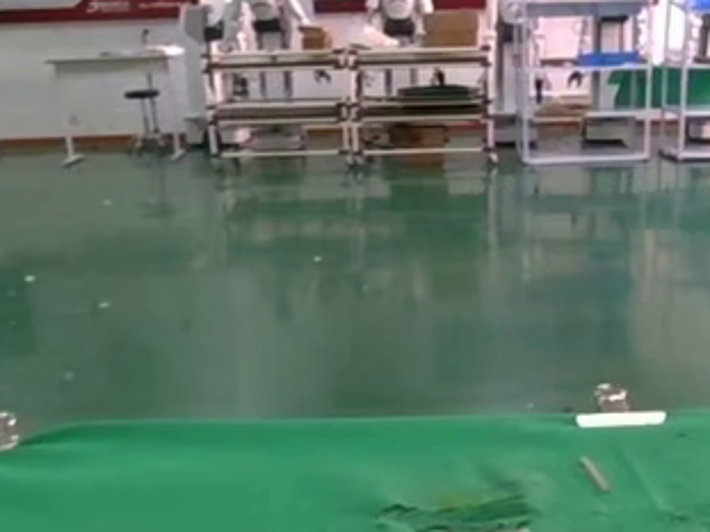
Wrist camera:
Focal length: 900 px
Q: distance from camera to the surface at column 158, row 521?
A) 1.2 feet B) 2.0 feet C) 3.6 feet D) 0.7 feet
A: B
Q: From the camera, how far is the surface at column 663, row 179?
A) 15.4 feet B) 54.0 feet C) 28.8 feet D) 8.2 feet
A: A
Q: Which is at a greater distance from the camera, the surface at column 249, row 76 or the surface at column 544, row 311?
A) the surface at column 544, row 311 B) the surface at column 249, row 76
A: B
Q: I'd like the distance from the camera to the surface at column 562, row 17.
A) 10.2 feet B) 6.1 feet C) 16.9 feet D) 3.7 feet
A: C
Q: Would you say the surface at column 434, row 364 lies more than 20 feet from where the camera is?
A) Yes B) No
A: B
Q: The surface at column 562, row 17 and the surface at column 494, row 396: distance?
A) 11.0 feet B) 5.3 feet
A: A
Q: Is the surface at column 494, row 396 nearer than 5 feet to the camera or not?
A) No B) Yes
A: A
